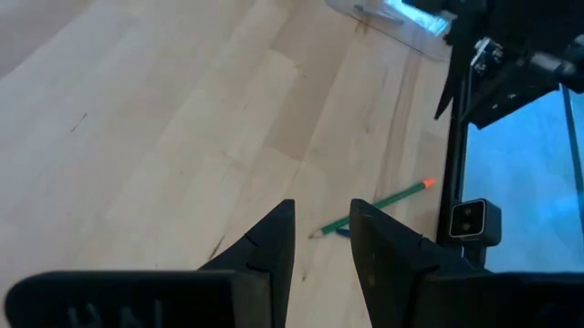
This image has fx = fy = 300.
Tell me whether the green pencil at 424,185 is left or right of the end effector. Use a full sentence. To grasp the green pencil at 424,185, the jaws have to slide right.
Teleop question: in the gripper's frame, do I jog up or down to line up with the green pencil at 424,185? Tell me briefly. It's down in the gripper's frame.
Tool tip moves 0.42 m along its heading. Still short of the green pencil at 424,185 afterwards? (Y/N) N
